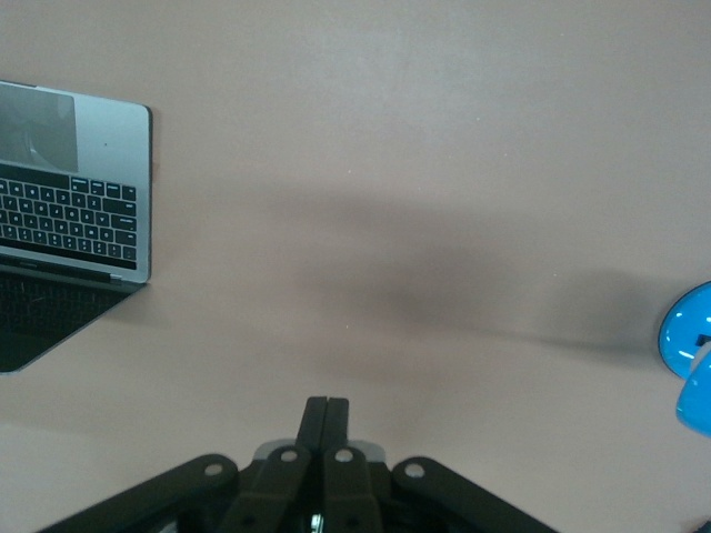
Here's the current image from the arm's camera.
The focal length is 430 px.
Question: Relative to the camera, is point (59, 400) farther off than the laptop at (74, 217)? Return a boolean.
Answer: true

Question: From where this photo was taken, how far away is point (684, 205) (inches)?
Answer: about 18 in

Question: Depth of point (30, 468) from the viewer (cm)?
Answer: about 65 cm

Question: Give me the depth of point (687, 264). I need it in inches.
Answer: about 19 in

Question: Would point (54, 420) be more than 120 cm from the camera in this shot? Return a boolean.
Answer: false

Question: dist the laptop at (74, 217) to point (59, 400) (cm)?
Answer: about 28 cm

